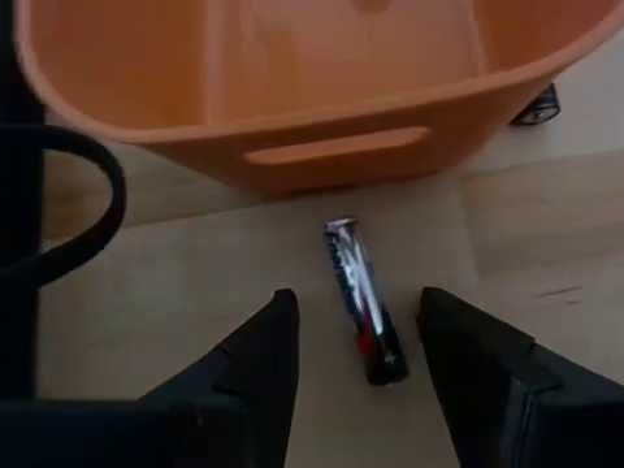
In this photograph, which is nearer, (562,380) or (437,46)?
(562,380)

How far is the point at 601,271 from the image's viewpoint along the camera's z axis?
0.346ft

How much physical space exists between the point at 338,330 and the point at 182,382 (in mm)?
59

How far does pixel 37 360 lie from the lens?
0.129 m

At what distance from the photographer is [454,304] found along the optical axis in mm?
92

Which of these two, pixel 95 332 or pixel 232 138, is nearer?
pixel 232 138

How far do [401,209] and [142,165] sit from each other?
83mm

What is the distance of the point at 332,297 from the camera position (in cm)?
11.7

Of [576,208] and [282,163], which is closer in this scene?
[282,163]

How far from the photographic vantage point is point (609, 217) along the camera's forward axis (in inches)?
4.24

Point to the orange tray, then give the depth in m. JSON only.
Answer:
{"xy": [325, 91], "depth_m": 0.127}

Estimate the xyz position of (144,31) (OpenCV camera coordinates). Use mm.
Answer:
(-44, -53, 111)

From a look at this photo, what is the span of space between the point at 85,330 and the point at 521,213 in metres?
0.132

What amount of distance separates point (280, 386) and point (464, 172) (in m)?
0.077

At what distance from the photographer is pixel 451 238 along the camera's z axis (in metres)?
0.114

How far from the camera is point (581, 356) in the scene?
0.103 m

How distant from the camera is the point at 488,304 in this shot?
10.9 centimetres

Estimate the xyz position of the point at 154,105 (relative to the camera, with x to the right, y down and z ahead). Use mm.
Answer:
(-41, -33, 110)
